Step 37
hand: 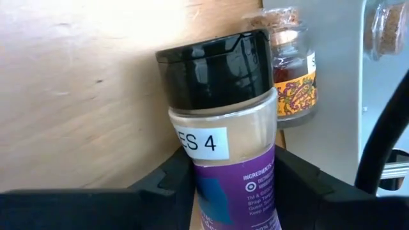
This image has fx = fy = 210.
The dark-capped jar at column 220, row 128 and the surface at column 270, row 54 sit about 3.1 cm from each other.
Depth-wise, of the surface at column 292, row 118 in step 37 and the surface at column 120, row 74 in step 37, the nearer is the surface at column 120, row 74 in step 37.
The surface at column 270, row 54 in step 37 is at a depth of 7.1 cm.
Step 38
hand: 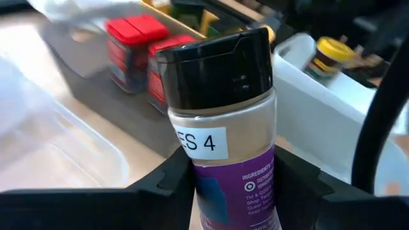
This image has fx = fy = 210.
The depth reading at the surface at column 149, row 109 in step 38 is 27.4 cm.
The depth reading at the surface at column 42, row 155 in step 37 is 7.3 cm.
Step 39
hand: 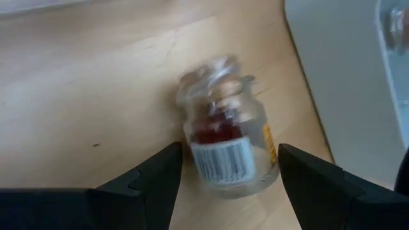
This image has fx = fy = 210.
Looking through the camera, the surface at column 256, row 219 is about 14.4 cm away.
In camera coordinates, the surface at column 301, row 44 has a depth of 15.1 cm.
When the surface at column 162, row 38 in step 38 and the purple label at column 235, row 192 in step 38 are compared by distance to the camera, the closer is the purple label at column 235, row 192 in step 38.
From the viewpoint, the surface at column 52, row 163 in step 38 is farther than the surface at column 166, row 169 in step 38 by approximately 12.7 cm.
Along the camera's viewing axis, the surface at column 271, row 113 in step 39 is 15.3 cm out.
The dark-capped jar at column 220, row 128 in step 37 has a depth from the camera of 6.6 cm.
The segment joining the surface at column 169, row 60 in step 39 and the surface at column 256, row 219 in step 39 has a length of 12.1 cm.
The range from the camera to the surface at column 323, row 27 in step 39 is 13.0 cm.
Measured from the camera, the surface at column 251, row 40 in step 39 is 14.3 cm away.
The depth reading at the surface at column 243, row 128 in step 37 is 6.7 cm.
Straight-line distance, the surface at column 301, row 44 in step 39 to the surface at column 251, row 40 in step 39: 3.9 cm.
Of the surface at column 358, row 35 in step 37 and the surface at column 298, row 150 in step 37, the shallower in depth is the surface at column 358, row 35 in step 37.
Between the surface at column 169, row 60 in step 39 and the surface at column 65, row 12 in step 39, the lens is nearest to the surface at column 65, row 12 in step 39.
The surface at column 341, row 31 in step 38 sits 64.7 cm from the camera.
